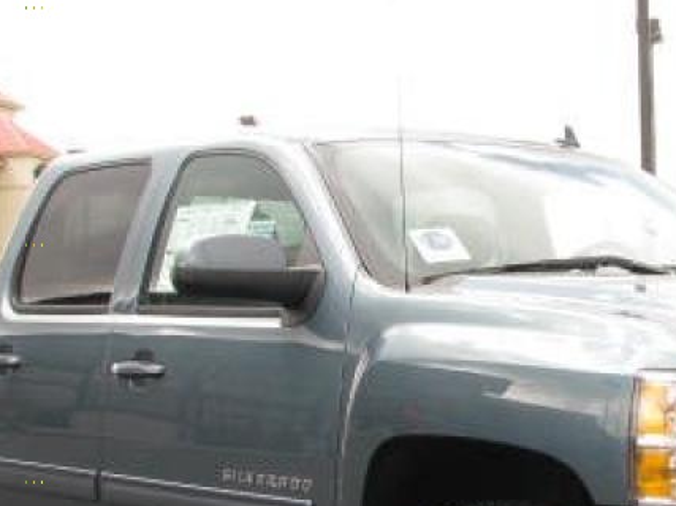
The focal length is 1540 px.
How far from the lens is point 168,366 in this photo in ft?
15.8

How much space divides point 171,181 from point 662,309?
6.77 ft

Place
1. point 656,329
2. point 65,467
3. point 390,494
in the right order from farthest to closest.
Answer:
point 65,467
point 390,494
point 656,329

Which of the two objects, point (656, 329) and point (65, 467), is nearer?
point (656, 329)

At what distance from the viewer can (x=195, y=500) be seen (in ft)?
15.3

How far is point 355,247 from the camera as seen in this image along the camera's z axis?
445 centimetres

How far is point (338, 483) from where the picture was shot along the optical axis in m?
4.19

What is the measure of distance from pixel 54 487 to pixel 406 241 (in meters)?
1.63

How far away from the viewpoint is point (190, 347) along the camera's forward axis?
187 inches

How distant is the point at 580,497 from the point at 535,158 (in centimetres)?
168

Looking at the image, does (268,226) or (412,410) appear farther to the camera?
(268,226)

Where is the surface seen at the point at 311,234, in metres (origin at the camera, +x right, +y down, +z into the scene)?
(-0.08, -0.05, 4.58)

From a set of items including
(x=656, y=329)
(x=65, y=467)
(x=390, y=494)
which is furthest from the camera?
(x=65, y=467)

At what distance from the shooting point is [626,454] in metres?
3.44

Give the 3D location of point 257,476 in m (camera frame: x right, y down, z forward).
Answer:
(-0.23, 0.64, 4.46)

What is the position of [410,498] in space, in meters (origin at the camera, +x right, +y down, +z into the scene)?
(0.20, 0.68, 4.25)

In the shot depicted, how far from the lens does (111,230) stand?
18.0 feet

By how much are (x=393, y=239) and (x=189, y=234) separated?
89cm

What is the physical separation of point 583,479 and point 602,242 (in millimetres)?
1486

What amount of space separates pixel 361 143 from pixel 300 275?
0.72 m

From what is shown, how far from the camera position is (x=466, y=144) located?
5.16m

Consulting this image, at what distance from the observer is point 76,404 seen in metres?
5.19

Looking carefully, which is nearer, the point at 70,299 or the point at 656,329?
the point at 656,329
